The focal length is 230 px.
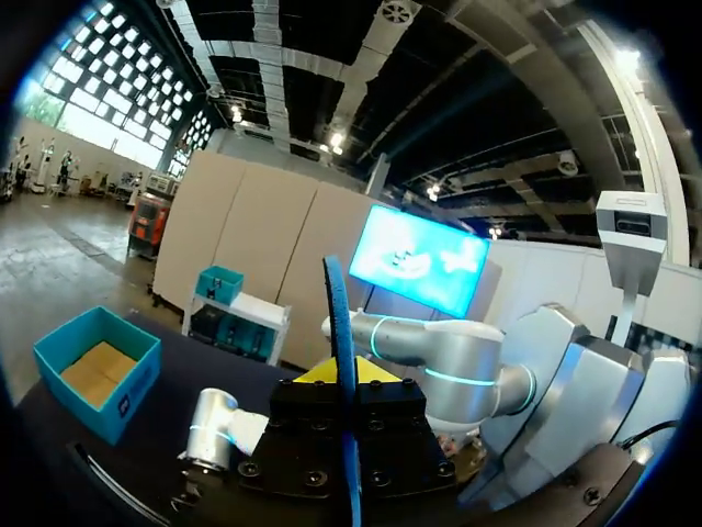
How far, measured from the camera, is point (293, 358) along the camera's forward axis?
214.5cm

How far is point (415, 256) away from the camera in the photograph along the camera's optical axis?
1.791m

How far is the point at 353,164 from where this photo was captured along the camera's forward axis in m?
6.427

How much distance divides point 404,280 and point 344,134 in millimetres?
5043

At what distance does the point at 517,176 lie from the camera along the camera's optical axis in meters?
3.897

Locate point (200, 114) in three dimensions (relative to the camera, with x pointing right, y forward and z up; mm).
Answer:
(-4727, 5003, 4907)

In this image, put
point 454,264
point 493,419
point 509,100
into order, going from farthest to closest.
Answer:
1. point 509,100
2. point 454,264
3. point 493,419

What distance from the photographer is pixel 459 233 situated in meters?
1.636

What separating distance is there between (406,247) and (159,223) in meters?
3.901

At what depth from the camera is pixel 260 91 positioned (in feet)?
14.852

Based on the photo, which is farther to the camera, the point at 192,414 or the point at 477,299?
the point at 477,299

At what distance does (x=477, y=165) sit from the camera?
451.9cm

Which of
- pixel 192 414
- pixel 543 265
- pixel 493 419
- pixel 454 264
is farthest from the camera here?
pixel 543 265

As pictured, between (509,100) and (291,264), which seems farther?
(509,100)

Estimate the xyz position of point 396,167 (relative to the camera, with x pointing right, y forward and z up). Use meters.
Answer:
(1.357, 6.075, 2.897)

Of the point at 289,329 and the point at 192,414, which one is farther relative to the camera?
the point at 289,329

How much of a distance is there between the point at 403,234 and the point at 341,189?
27.79 inches

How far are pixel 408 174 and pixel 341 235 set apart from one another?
493.9 centimetres

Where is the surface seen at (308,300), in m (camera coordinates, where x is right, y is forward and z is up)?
(-0.370, 2.110, -0.287)

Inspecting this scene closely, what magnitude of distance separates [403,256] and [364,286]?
48.8 centimetres

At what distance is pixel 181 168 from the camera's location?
207.25 inches

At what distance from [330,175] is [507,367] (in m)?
7.163

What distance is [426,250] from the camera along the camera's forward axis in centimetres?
175.4
